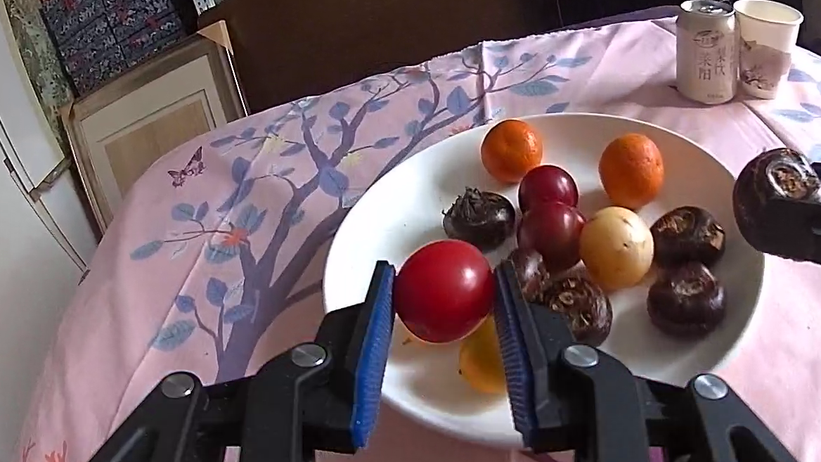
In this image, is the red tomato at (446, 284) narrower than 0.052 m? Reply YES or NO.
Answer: YES.
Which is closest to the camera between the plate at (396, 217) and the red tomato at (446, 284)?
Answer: Between the plate at (396, 217) and the red tomato at (446, 284), the one that comes first in depth is the red tomato.
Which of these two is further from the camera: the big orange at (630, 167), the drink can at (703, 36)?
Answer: Of the big orange at (630, 167) and the drink can at (703, 36), the camera is farther from the drink can.
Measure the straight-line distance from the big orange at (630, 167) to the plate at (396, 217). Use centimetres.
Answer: The real-world distance between the big orange at (630, 167) and the plate at (396, 217) is approximately 16.0 cm.
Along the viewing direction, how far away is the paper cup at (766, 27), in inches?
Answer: The distance between the lens and the paper cup at (766, 27) is 11.4 in.
